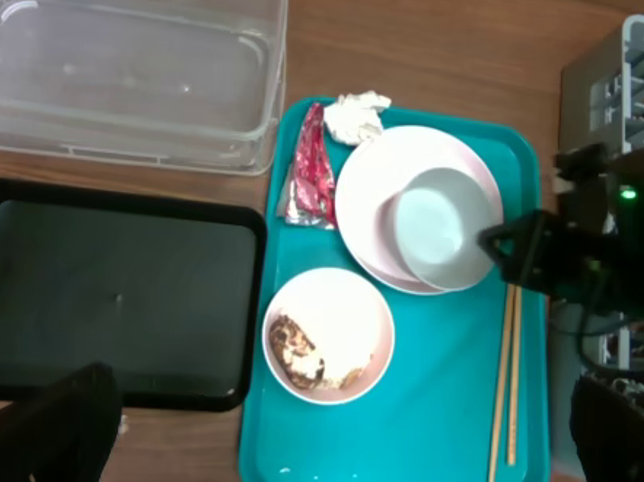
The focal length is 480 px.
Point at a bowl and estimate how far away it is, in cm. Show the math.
Location: (328, 290)
Endpoints: (328, 268), (328, 404)
Size in the image = 404 - 268 = 136 px
Actual size ~ 12.1 cm
Distance from the camera = focal length * actual size / size in the image = 480 * 12.1 / 136 = 42.7 cm
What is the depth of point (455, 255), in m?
0.508
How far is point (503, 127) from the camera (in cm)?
55.3
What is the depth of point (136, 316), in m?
0.444
